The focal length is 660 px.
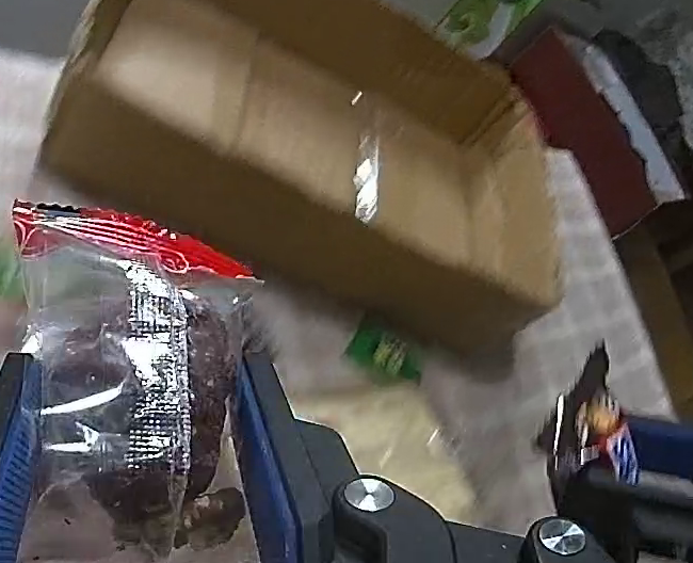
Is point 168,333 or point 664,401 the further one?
point 664,401

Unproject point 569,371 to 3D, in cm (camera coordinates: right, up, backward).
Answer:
(15.3, -6.1, -42.2)

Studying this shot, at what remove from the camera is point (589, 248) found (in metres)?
0.510

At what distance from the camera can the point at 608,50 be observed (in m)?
1.054

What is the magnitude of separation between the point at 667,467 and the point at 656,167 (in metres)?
0.921

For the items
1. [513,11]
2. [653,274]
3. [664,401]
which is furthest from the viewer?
[653,274]

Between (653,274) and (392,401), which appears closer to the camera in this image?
(392,401)

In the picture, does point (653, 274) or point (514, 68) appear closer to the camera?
point (514, 68)

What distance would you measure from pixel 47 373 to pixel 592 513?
147 millimetres

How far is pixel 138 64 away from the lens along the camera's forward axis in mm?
305

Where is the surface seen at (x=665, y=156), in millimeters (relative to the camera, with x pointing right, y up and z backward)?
(541, 179, -980)

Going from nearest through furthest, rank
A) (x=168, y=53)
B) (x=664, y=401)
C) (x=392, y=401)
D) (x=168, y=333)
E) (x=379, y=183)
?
(x=168, y=333) → (x=392, y=401) → (x=168, y=53) → (x=379, y=183) → (x=664, y=401)

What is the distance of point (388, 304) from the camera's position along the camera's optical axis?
1.038 ft

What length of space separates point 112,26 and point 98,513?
0.262 m

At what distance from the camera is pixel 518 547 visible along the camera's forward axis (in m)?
0.086

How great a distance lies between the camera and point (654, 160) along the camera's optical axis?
985 mm

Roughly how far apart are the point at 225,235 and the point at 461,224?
0.579 ft

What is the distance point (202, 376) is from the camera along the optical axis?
0.362ft

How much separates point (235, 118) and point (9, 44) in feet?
1.941

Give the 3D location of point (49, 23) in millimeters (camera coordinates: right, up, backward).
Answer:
(-367, 330, -727)

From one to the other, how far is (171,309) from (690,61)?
137.8cm

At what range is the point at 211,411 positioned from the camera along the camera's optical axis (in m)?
0.110

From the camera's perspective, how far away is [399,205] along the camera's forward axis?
374 millimetres
